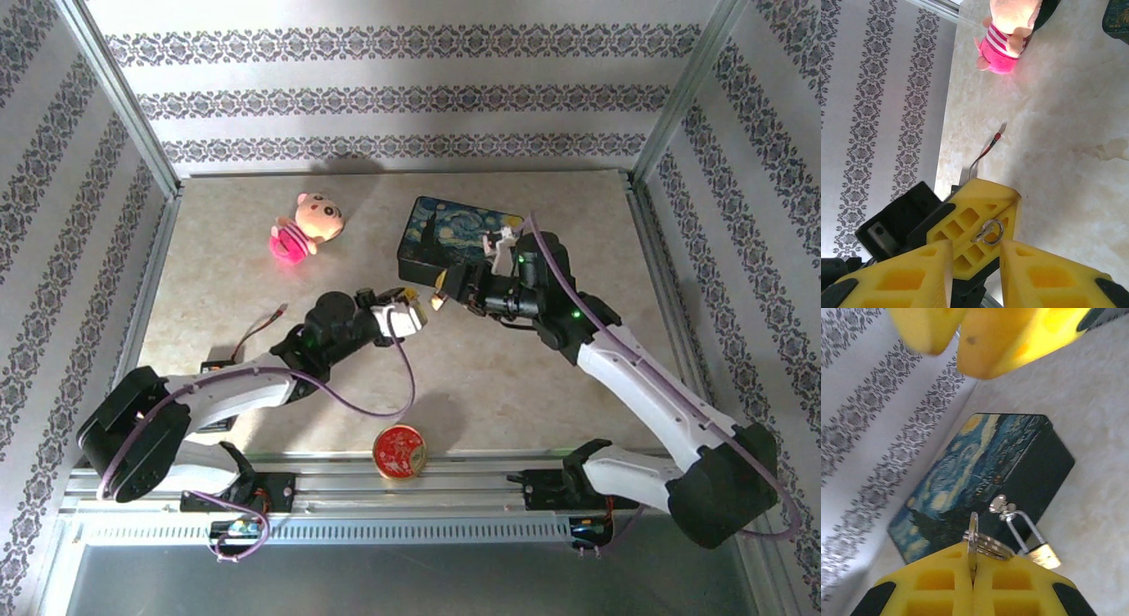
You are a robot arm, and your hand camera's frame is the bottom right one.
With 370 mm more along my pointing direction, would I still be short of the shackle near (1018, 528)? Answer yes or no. No.
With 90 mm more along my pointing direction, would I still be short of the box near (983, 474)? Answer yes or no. Yes.
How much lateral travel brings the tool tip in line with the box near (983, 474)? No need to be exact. 0.01 m to the right.
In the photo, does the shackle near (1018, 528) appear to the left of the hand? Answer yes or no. No.
